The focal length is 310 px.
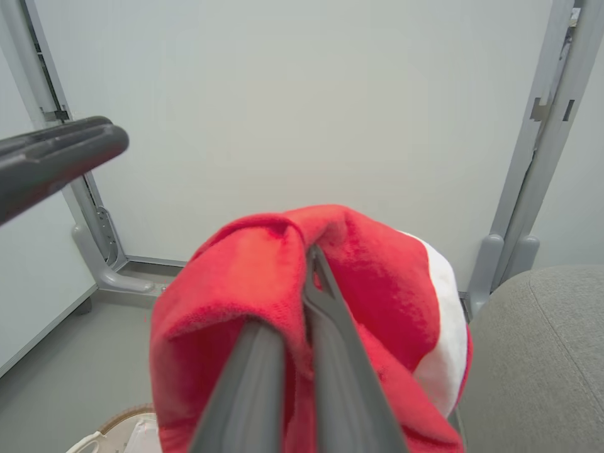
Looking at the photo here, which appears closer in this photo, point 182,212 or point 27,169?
point 27,169

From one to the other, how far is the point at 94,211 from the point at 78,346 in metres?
0.344

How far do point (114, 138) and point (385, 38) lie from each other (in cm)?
51.0

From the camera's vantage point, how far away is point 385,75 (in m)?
0.542

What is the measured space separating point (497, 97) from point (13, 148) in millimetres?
637

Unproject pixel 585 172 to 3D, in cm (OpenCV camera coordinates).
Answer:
(50.5, -9.7, 55.9)

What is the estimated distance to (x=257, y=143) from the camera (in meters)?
0.646

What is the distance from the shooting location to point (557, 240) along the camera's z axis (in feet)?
2.068

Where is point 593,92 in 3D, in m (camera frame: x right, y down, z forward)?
(0.469, -0.215, 0.498)

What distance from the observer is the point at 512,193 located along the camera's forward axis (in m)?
0.603

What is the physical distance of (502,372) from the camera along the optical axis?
0.346 meters

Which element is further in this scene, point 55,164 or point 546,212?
point 546,212

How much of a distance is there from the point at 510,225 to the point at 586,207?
0.415ft

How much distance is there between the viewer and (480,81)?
52.2 cm

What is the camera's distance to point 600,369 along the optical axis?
26.7 cm

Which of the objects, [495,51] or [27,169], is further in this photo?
[495,51]

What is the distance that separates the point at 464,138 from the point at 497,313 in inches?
12.72

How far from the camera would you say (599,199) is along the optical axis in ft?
1.887

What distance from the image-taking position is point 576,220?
603mm

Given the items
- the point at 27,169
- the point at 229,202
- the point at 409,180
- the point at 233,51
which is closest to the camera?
the point at 27,169

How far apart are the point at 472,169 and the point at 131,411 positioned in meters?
0.696

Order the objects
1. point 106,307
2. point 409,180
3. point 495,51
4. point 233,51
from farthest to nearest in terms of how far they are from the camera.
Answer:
point 106,307 > point 409,180 > point 233,51 > point 495,51

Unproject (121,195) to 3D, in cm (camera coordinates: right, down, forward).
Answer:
(-47.2, -8.0, 78.1)
